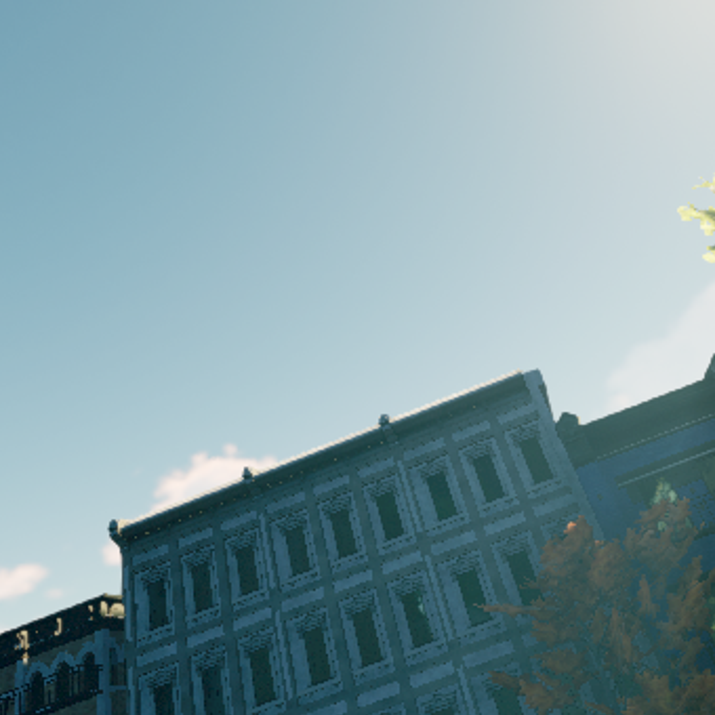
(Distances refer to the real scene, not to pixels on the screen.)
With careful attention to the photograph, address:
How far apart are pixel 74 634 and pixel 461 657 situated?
44.9ft

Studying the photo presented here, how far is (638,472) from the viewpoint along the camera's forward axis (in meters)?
20.3

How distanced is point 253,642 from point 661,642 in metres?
11.9

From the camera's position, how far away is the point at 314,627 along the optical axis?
2246 centimetres

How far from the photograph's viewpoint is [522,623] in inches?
812

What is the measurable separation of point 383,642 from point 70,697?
10027 millimetres

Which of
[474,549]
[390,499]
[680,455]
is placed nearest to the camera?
[680,455]

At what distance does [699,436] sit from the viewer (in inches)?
797

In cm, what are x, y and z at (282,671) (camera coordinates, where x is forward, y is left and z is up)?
(2216, 206, -891)

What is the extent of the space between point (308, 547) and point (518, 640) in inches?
276

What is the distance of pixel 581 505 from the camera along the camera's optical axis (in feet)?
69.2

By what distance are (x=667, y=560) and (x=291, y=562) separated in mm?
11458

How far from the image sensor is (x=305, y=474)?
24.1 m

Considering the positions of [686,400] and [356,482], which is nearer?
[686,400]

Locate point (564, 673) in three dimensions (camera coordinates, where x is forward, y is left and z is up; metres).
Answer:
(19.89, -5.74, -8.27)

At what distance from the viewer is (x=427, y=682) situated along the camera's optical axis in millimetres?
20824

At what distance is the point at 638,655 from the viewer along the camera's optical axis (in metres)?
16.8

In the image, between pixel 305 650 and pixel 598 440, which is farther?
pixel 305 650

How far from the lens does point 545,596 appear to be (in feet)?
67.6

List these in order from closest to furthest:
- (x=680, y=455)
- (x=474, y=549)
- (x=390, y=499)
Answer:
(x=680, y=455) < (x=474, y=549) < (x=390, y=499)

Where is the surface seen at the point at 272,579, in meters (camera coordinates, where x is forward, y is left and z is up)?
(23.26, 2.56, -6.68)

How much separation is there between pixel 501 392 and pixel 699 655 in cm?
862

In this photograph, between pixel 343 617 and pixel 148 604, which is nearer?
pixel 343 617
